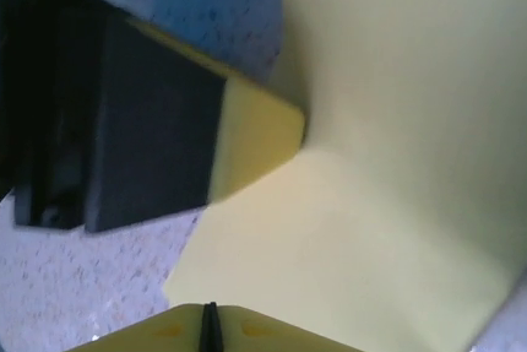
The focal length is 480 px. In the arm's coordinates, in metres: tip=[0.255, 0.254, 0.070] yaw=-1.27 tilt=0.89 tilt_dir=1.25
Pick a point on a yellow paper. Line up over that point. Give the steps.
Yellow paper: pixel (438, 58)
Spot straight below the gripper: (373, 268)
Error right in the image ≈ 0.020 m
Error up in the image ≈ 0.059 m
Image right, in the arm's axes = (cos(yaw), sin(yaw)) = (cos(-1.27), sin(-1.27)) = (0.296, -0.955)
Image up, in the arm's axes = (-sin(yaw), cos(yaw)) = (0.955, 0.296)
Move = error right × image right + error up × image up = 0.020 × (0.296, -0.955) + 0.059 × (0.955, 0.296) = (0.062, -0.002) m
Target = tip + move = (0.255, 0.254) + (0.062, -0.002) = (0.317, 0.252) m
Length of the move = √(0.062² + (-0.002)²) = 0.062 m
Lined up before the move (within 0.02 m)? 0.062 ≥ 0.02, so no
